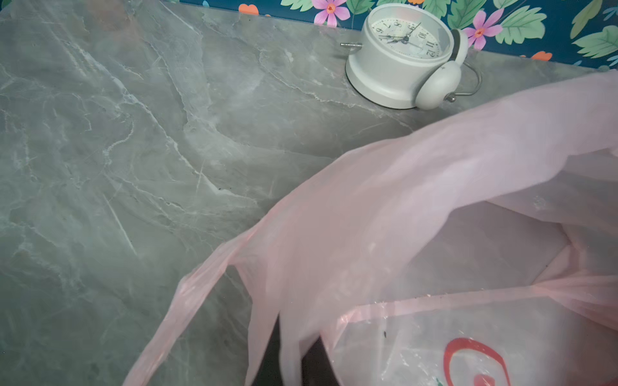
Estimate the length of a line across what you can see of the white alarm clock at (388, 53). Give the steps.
Actual span: about 12.7 cm
Opposite edges: (346, 43), (461, 71)
Apparent span = sqrt((461 - 346)^2 + (71 - 43)^2) = 118 px
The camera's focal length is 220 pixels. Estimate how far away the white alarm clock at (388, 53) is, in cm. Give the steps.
Depth = focal length * actual span / apparent span = 220 * 12.7 / 118 = 23.7 cm
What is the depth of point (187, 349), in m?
0.149
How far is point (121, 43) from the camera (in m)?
0.269
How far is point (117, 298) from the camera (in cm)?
15.7
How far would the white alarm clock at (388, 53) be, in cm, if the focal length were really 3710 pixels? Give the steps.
Depth = focal length * actual span / apparent span = 3710 * 12.7 / 118 = 399.3 cm
